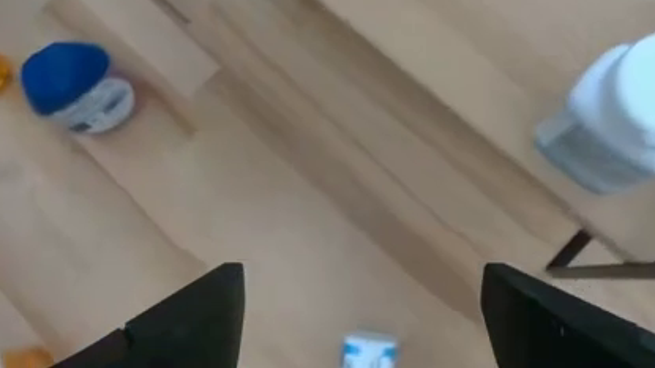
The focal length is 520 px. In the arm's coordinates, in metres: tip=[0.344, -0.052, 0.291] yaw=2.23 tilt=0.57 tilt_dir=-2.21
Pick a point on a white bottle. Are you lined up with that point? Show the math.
White bottle: pixel (652, 98)
Where the gripper would land: (399, 289)
Error right in the image ~ 0.093 m
Error up in the image ~ 0.063 m
Image right, in the arm's axes = (cos(yaw), sin(yaw)) = (cos(2.23), sin(2.23)) = (-0.612, 0.790)
Image up, in the arm's axes = (-sin(yaw), cos(yaw)) = (-0.790, -0.612)
Move = error right * image right + error up * image up = 0.093 * (-0.612, 0.790) + 0.063 * (-0.790, -0.612) = (-0.107, 0.035) m
Target = tip + move = (0.344, -0.052) + (-0.107, 0.035) = (0.237, -0.017) m
Distance to move = sqrt((-0.107)**2 + 0.035**2) = 0.113 m
Lined up (within 0.02 m)? 0.113 >= 0.02, so no
